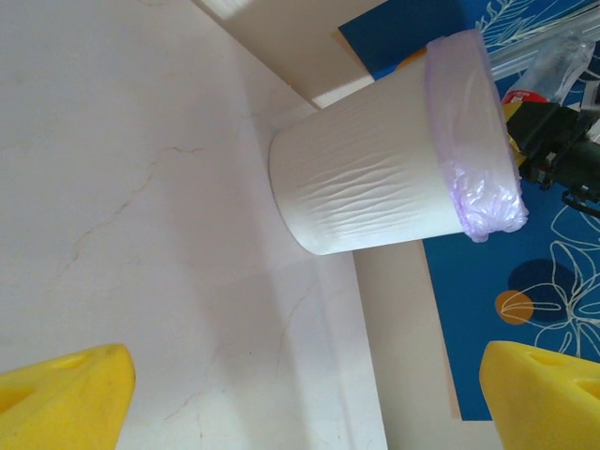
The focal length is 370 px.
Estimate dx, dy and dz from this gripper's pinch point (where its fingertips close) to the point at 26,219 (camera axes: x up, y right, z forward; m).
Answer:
(0.038, -0.186, 0.152)

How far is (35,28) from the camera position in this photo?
0.931 ft

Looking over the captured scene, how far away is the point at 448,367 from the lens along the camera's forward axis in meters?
0.701

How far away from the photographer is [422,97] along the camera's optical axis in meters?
0.419

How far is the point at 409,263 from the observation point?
765 millimetres

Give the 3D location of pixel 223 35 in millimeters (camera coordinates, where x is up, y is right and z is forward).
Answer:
(270, -110, 522)

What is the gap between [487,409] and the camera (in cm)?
66.1

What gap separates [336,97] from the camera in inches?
30.38

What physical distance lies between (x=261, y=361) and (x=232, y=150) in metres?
0.260

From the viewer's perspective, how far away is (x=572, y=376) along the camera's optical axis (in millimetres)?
71

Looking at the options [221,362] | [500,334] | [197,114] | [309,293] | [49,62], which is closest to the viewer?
[49,62]

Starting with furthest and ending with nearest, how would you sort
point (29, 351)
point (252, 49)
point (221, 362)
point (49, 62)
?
point (252, 49) > point (221, 362) > point (49, 62) > point (29, 351)

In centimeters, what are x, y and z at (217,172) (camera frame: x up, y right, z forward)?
(6.2, -9.8, 43.5)

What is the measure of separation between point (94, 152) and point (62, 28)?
4.24 inches

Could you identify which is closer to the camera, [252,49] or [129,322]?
[129,322]

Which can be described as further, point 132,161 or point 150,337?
point 132,161

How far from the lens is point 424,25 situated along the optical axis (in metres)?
0.614

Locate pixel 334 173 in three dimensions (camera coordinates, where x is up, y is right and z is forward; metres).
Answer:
(0.066, 0.044, 0.480)

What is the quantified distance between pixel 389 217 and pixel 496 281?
34.5 cm

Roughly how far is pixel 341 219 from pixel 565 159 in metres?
0.267

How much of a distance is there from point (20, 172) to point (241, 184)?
0.251m

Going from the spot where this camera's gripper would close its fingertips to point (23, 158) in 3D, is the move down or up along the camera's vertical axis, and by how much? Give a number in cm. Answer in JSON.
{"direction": "up", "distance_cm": 8.0}

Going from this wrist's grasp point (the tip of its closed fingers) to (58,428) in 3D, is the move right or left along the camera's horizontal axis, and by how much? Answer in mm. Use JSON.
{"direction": "left", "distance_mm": 46}

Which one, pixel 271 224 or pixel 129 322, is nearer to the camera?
pixel 129 322

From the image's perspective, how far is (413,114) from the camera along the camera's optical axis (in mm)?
421

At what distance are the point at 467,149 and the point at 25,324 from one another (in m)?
0.413

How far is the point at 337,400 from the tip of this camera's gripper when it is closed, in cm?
50.5
